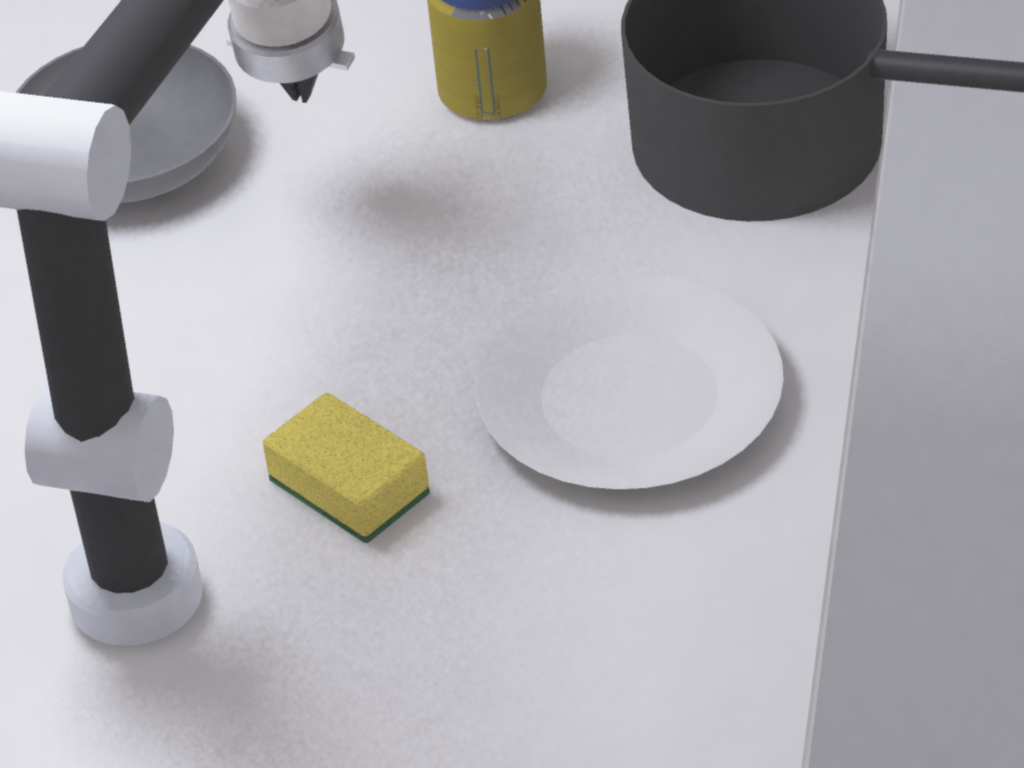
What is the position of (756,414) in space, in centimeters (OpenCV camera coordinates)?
(17.1, 2.1, 222.1)

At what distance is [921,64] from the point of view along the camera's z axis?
2.324 meters

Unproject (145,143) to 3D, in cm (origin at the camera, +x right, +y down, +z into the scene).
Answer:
(-29.0, -19.0, 250.8)

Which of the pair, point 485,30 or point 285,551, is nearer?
point 285,551

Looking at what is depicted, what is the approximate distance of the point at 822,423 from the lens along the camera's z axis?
87.97 inches

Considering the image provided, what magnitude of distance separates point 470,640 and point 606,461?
0.181 m

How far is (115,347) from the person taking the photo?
1990 mm

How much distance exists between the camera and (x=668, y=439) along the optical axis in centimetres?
222.9

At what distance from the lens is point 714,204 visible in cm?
239.0

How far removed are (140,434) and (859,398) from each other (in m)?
1.424

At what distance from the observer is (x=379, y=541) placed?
2.184 meters

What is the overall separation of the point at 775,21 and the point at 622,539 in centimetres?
52.9

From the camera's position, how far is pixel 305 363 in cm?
231.8

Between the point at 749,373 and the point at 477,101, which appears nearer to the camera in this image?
the point at 749,373

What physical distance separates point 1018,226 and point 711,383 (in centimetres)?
129.9

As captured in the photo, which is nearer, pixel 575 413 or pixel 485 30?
pixel 575 413

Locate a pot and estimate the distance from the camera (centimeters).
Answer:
(765, 66), 252.0 centimeters

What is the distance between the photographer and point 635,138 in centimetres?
242.6
